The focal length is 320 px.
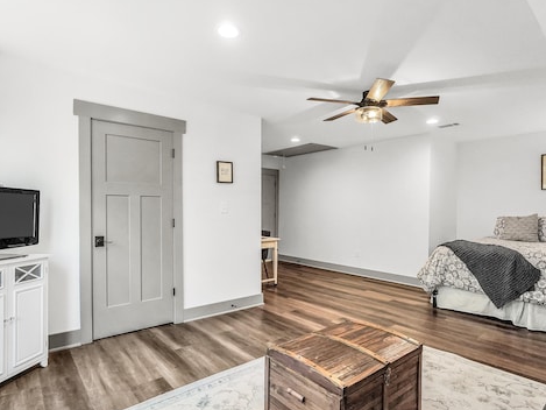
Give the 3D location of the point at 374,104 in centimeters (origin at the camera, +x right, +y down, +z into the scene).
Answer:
(96, -94, 302)

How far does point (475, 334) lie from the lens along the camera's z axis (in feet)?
10.5

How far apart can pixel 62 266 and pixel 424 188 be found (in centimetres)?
505

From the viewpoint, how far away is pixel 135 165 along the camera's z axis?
11.2 ft

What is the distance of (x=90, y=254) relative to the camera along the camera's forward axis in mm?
3110

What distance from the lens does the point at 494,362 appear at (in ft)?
8.49

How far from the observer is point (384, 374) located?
148cm

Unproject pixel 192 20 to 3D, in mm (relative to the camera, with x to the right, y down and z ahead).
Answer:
(-516, -1197, 2167)

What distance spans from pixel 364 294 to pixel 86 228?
12.4ft

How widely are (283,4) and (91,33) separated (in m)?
1.41

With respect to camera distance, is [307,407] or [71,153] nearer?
[307,407]

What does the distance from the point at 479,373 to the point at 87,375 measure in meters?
3.01

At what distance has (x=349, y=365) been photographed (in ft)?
4.79

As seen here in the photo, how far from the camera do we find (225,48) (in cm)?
252

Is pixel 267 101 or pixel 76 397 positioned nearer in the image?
pixel 76 397

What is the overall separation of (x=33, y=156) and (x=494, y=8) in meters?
3.56

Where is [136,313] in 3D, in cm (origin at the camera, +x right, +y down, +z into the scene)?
(-141, 113, 339)

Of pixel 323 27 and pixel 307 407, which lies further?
pixel 323 27

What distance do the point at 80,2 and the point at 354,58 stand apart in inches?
74.7

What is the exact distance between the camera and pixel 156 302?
3.51 metres

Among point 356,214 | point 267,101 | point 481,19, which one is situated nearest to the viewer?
point 481,19

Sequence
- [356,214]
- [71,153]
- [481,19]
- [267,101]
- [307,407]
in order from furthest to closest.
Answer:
[356,214] > [267,101] > [71,153] > [481,19] > [307,407]

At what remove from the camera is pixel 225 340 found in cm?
313
